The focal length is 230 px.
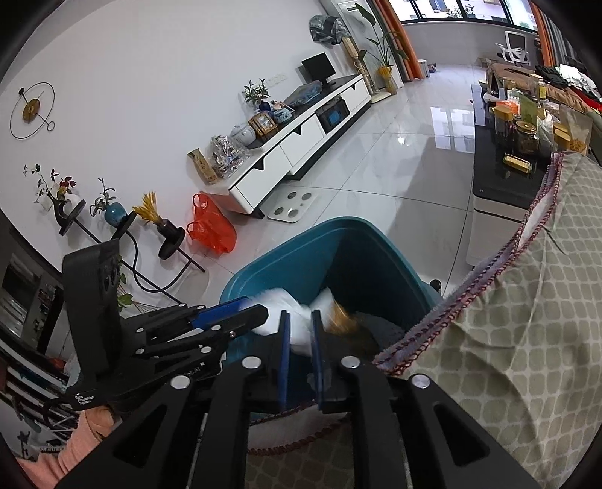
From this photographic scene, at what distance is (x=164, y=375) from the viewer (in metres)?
0.098

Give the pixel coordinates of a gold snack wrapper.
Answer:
(338, 319)

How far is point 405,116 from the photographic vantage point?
163.3 cm

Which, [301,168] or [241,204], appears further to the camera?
[301,168]

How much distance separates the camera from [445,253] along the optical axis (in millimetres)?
829

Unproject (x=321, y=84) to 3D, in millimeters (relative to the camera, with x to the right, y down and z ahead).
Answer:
(235, -1701, 1766)

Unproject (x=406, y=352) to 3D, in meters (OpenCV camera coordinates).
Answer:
(0.053, 0.045, 0.095)

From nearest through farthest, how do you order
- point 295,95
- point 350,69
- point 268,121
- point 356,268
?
point 356,268 → point 268,121 → point 295,95 → point 350,69

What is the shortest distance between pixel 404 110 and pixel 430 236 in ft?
5.338

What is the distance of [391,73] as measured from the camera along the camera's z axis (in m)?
1.923

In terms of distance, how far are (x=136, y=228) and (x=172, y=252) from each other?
306 millimetres

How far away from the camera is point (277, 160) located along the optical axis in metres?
1.492

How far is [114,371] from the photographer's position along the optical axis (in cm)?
9.2

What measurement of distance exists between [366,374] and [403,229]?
1064mm

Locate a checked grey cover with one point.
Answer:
(526,301)

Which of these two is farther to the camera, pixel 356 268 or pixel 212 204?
pixel 212 204

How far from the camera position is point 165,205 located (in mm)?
1314

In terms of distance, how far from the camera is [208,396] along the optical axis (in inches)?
2.55

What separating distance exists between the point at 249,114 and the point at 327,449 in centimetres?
196.1
